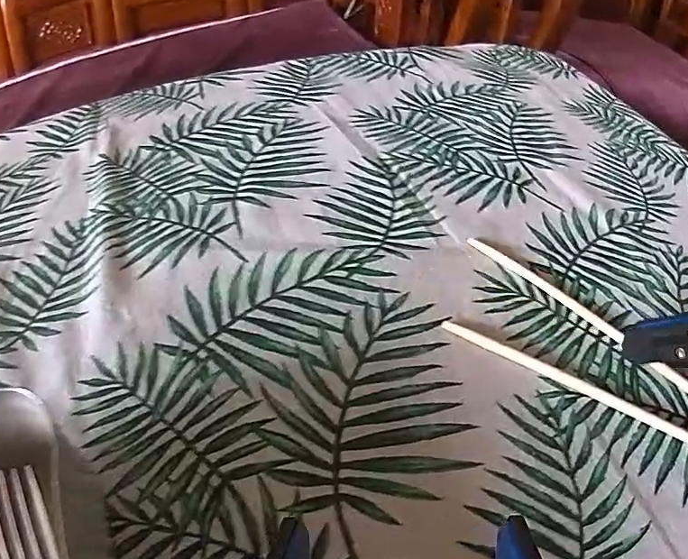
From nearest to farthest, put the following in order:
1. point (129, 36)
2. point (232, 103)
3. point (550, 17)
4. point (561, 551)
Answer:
point (561, 551), point (232, 103), point (550, 17), point (129, 36)

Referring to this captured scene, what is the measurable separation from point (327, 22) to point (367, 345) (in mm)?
856

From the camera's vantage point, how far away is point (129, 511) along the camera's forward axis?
0.639 ft

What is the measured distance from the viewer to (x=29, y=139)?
1.427 ft

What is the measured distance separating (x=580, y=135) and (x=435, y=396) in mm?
314

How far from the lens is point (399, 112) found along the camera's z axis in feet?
1.453

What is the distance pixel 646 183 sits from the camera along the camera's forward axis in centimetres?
38.9

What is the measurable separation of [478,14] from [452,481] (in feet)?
1.973

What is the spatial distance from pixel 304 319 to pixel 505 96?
331 millimetres

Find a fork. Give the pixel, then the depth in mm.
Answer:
(22, 556), 169 mm

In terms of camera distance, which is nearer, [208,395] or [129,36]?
[208,395]

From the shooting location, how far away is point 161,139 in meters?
0.411

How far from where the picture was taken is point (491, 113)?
45.2cm

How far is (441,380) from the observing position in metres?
0.243

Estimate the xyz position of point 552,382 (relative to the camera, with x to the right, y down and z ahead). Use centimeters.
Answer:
(9.7, 4.6, 24.3)

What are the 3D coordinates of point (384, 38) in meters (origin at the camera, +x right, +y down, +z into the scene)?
(0.058, -0.416, 0.886)

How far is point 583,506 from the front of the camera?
0.644 feet

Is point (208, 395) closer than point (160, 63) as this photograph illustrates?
Yes
